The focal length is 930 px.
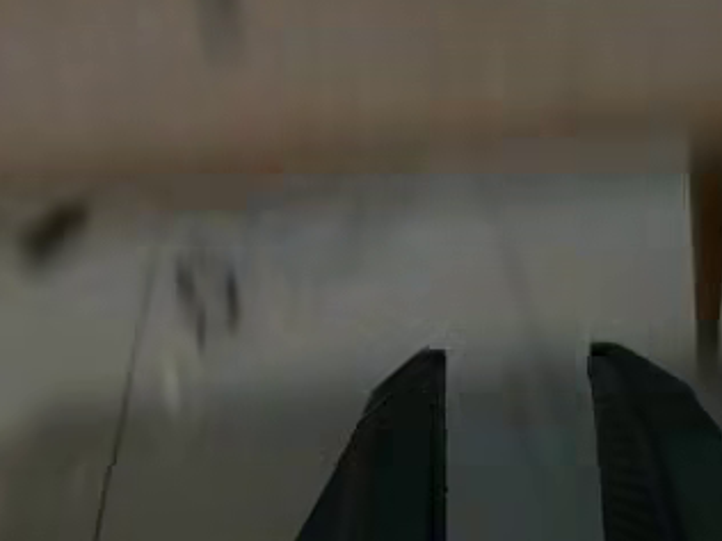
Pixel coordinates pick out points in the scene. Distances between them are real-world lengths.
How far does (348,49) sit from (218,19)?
0.221 ft

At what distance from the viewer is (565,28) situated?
13.20 inches

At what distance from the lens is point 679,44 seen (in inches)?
12.35

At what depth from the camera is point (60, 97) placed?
0.33m

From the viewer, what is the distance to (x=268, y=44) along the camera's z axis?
350 millimetres

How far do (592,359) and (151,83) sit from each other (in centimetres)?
26.2

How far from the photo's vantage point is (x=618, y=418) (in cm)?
9.2

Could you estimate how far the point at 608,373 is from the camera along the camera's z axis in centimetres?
9.6

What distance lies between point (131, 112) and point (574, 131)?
5.72 inches

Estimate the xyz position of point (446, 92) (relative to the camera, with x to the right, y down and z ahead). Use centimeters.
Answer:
(2.9, -5.8, 30.2)

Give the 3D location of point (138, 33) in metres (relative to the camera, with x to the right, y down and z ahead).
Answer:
(-0.087, -0.094, 0.374)

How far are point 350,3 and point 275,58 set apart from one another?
57 millimetres

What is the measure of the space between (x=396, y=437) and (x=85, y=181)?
227 mm

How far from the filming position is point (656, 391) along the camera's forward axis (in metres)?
0.09

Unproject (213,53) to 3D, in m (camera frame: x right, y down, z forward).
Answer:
(-0.054, -0.080, 0.349)

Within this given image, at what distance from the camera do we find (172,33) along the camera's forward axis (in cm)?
37.0

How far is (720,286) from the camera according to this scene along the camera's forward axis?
1.09 metres
